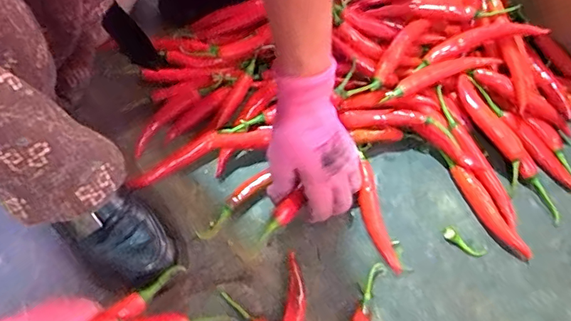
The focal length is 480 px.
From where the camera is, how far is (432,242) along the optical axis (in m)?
0.521

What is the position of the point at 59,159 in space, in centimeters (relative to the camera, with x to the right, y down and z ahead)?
(-10.0, 0.0, 21.3)

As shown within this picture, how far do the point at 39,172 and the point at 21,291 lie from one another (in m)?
0.370

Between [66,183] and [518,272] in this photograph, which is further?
[518,272]

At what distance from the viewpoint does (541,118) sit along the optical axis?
0.540 metres

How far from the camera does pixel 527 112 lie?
538 mm

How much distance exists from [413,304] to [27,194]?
39.8 centimetres

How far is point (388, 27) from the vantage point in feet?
1.809

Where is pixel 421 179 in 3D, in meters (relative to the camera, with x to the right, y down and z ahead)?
(0.154, 0.022, 0.545)

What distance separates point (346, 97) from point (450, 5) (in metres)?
0.159

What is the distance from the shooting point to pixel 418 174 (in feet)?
1.796

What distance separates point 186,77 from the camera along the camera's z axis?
571mm

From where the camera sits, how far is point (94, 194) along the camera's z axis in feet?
0.775

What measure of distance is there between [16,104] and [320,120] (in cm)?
31.3

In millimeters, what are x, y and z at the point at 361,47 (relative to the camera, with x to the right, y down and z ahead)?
(85, -127, 540)

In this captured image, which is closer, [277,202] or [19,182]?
[19,182]

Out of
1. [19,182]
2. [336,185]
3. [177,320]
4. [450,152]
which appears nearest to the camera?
[19,182]

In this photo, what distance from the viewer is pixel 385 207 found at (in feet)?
1.743

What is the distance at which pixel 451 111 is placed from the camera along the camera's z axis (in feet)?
1.809

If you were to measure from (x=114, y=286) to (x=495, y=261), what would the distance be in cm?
40.1

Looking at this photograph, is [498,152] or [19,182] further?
[498,152]

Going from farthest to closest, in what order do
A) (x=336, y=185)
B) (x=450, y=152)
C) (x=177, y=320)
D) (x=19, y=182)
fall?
(x=450, y=152), (x=336, y=185), (x=177, y=320), (x=19, y=182)

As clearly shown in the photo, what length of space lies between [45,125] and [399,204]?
1.341 feet
